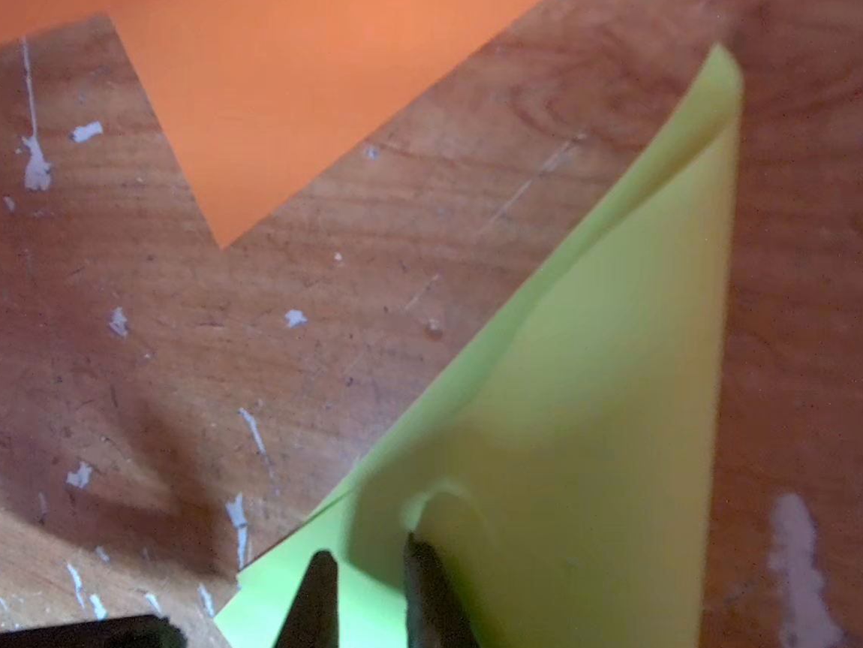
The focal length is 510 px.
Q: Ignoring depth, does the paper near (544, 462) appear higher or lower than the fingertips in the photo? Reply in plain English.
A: In the photo, the paper near (544, 462) appears higher than the fingertips.
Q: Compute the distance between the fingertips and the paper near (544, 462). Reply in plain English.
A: Measured from the fingertips, the paper near (544, 462) is 38mm away.
